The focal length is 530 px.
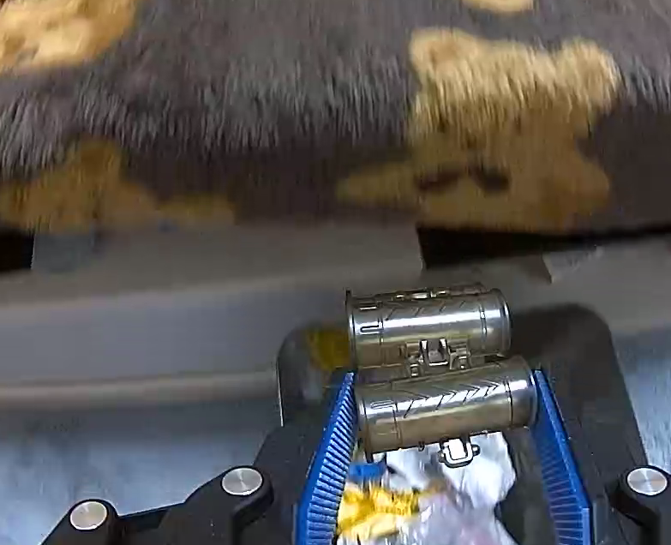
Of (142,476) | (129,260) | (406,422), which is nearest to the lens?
(406,422)

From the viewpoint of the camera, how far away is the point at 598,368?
0.273 meters

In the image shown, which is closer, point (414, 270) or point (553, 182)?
point (553, 182)

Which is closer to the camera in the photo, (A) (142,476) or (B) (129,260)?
(B) (129,260)

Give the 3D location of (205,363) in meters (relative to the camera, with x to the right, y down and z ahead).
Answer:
(-0.108, 0.074, 0.419)

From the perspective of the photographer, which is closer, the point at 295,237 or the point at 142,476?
the point at 295,237

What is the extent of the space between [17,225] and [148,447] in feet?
1.126

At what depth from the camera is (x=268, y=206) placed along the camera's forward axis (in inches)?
8.12

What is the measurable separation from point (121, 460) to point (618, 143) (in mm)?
495

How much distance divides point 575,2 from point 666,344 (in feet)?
1.577

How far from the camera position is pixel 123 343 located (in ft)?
1.195

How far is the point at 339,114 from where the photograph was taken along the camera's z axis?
0.536ft

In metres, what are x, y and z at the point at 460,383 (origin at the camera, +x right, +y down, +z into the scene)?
(0.027, 0.024, 0.111)

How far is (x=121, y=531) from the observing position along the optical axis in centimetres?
7.3

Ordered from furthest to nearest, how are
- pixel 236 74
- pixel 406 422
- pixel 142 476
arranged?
1. pixel 142 476
2. pixel 236 74
3. pixel 406 422

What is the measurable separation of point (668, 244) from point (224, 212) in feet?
1.675

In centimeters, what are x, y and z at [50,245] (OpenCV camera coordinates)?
(-18.0, -1.4, 29.6)

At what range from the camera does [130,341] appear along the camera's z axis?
1.191ft

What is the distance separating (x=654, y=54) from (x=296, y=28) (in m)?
0.136

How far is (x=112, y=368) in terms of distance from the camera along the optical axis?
0.411 meters

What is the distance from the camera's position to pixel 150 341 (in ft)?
1.199

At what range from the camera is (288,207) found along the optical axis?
207 millimetres

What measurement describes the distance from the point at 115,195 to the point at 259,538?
15.0 centimetres
